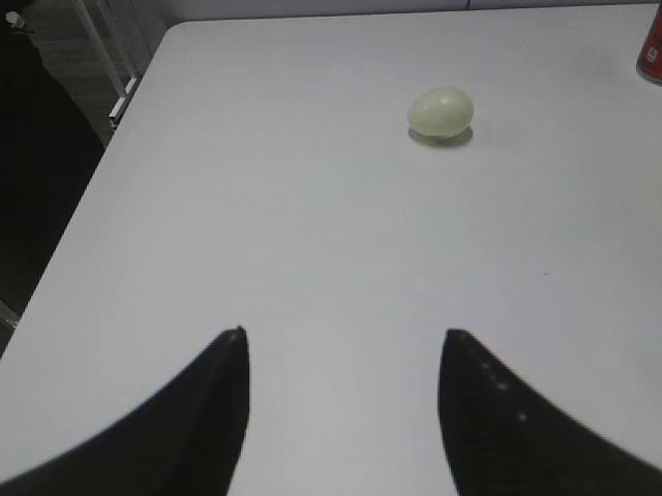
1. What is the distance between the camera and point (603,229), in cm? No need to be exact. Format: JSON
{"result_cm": 39}
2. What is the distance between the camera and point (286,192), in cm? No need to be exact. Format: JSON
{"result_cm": 44}
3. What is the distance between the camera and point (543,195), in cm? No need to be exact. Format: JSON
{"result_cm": 41}
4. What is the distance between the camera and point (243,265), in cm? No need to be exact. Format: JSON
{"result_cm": 40}
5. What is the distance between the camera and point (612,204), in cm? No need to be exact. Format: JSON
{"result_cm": 40}
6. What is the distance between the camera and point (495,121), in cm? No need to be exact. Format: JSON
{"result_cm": 48}
